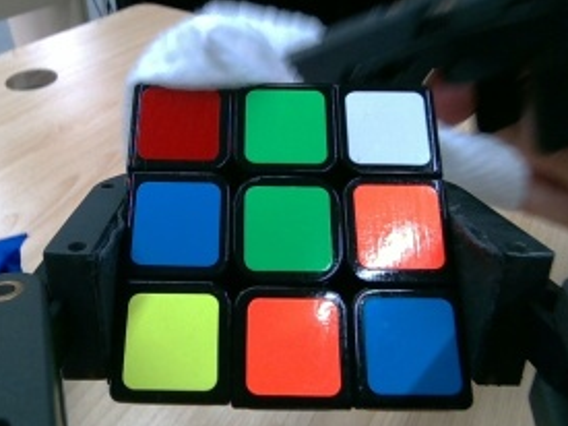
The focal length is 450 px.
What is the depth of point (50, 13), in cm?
177.4
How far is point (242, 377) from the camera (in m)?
0.079
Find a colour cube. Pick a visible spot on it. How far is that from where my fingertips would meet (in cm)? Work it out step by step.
Where the fingertips would meet: pixel (267, 224), depth ≈ 11.2 cm
Colour cube: pixel (286, 311), depth ≈ 8.2 cm
Forward = object depth − fingertip depth = 8.2 − 11.2 = -3.0 cm
Right of the fingertips ≈ 0.1 cm
Down from the fingertips ≈ 1.4 cm
Distance = √(forward² + right² + down²) = √((-3.0)² + 0.1² + 1.4²) = 3.3 cm
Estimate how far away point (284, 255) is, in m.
0.085
